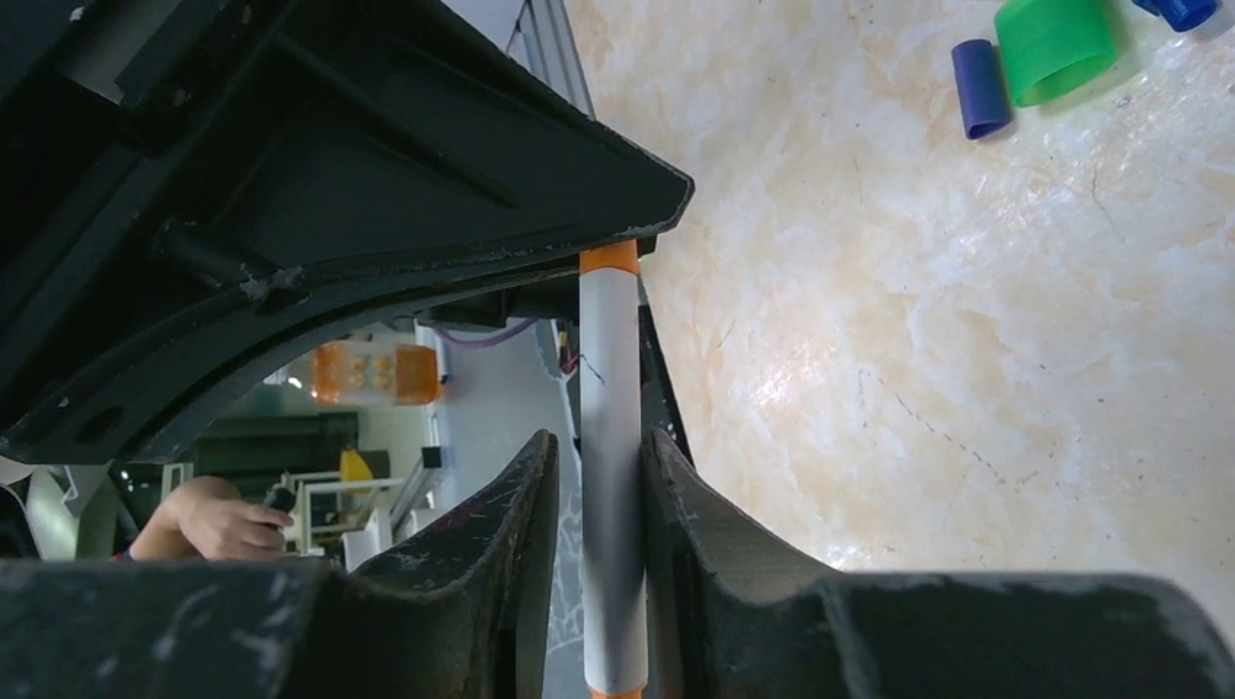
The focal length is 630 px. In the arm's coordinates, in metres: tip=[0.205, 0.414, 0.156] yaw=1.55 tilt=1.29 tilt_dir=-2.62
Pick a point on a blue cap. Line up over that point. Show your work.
Blue cap: at (975, 61)
Spot straight below the gripper: (601, 440)
Gap right in the picture ≈ 0.021 m
Gap up in the picture ≈ 0.122 m
Picture right, in the arm's axes = (cos(yaw), sin(yaw)) = (cos(1.55), sin(1.55)) = (0.021, 1.000)
Picture up, in the arm's axes = (-sin(yaw), cos(yaw)) = (-1.000, 0.021)
Move = gap right × picture right + gap up × picture up = 0.021 × (0.021, 1.000) + 0.122 × (-1.000, 0.021) = (-0.122, 0.024) m
New position = tip + move = (0.205, 0.414) + (-0.122, 0.024) = (0.083, 0.438) m
Distance to move = √((-0.122)² + 0.024²) = 0.124 m
Lined up to begin with (within 0.02 m)? 0.124 ≥ 0.02, so no
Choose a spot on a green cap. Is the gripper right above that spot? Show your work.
Green cap: at (1056, 44)
Spot straight below the gripper: (601, 440)
Gap right in the picture ≈ 0.048 m
Gap up in the picture ≈ 0.113 m
Picture right, in the arm's axes = (cos(yaw), sin(yaw)) = (cos(1.55), sin(1.55)) = (0.021, 1.000)
Picture up, in the arm's axes = (-sin(yaw), cos(yaw)) = (-1.000, 0.021)
Move = gap right × picture right + gap up × picture up = 0.048 × (0.021, 1.000) + 0.113 × (-1.000, 0.021) = (-0.112, 0.050) m
New position = tip + move = (0.205, 0.414) + (-0.112, 0.050) = (0.093, 0.464) m
Distance to move = √((-0.112)² + 0.050²) = 0.123 m
Lined up (within 0.02 m)? 0.123 ≥ 0.02, so no
